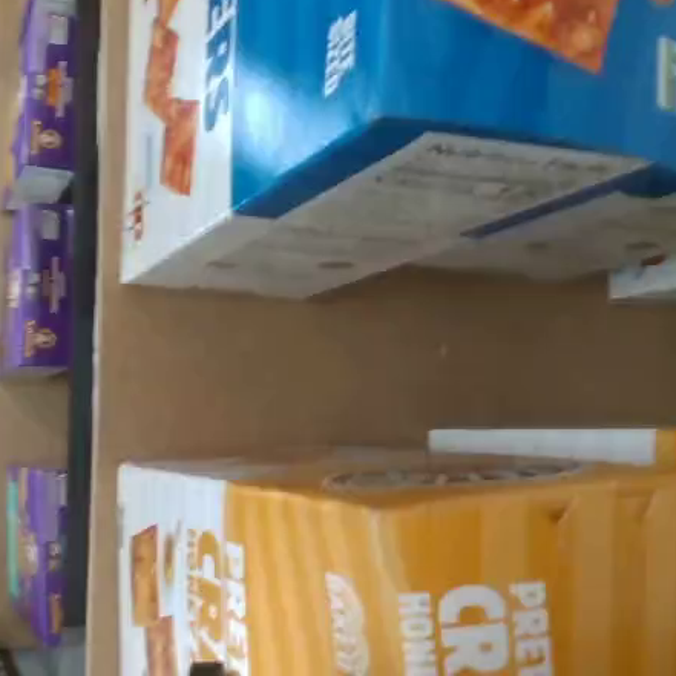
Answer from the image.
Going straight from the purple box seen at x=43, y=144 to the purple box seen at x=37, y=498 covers 30.1 cm.
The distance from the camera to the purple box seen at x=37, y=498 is 78.2 cm.
